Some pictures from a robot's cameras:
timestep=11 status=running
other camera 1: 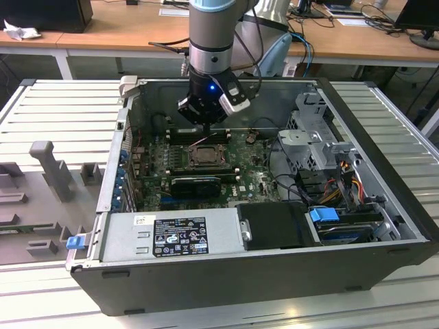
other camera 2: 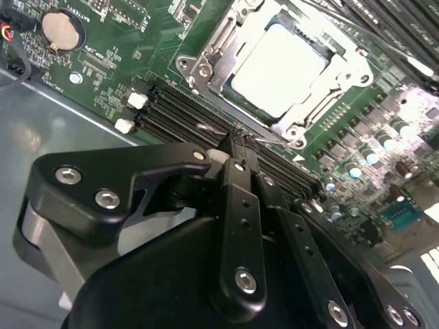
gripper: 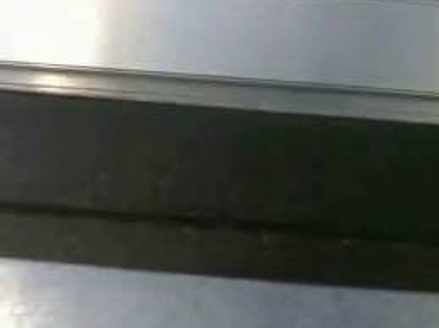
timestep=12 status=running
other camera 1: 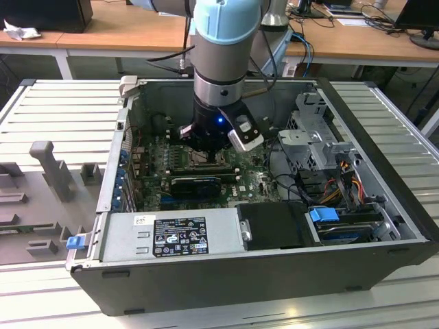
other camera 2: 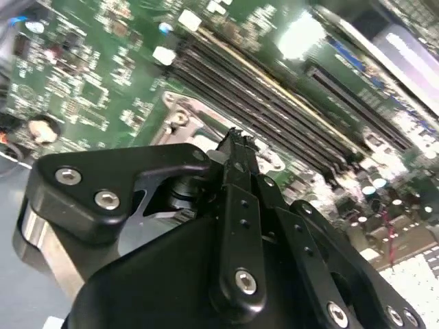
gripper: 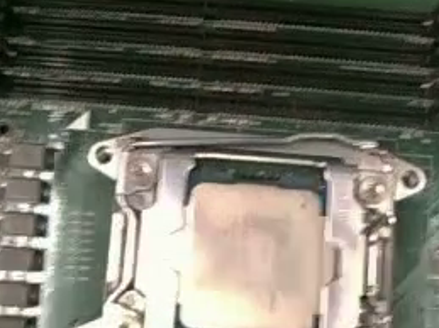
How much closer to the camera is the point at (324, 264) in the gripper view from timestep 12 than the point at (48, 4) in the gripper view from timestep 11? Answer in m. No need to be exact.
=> 0.03 m.
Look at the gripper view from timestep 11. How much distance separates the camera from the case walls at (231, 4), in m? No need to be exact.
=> 0.23 m.
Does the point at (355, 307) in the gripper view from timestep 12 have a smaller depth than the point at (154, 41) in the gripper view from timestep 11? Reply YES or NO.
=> YES.
